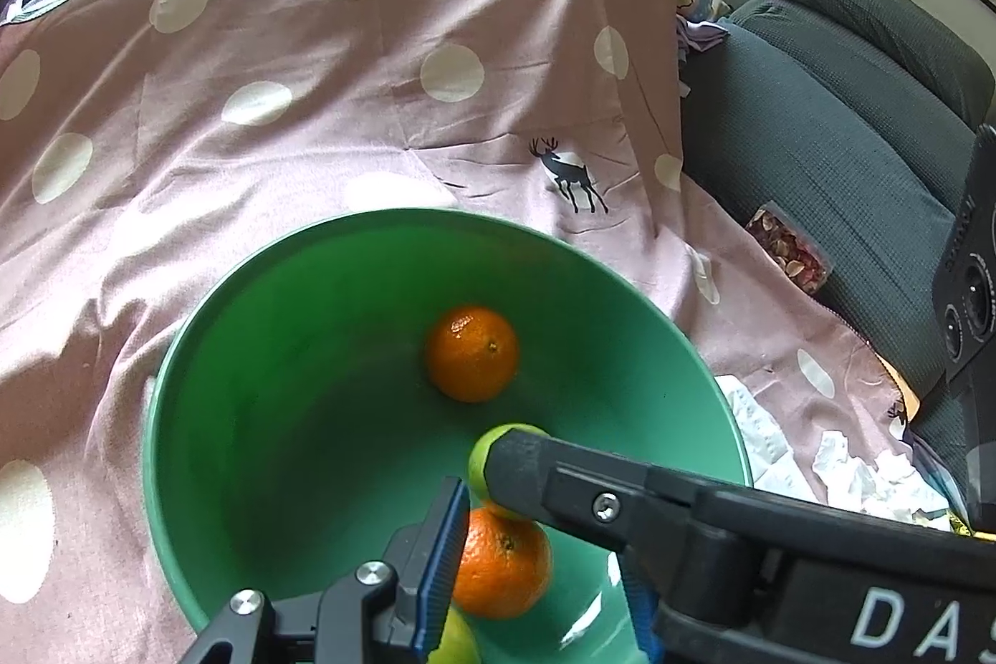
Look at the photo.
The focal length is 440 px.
Query: Looking at the picture, what's the actual width of the round orange citrus fruit located at column 473, row 347? No need to be exact.
Result: 4 centimeters
Query: The round orange citrus fruit located at column 473, row 347 is how far from the camera? No need to be exact.
Result: 19 centimeters
Query: Distance of the round orange citrus fruit located at column 473, row 347 relative to the bowl located at column 298, row 430? No need to be exact.
Result: 9 centimeters
Query: Depth reading at the bowl? No need to be exact.
Result: 17 centimeters
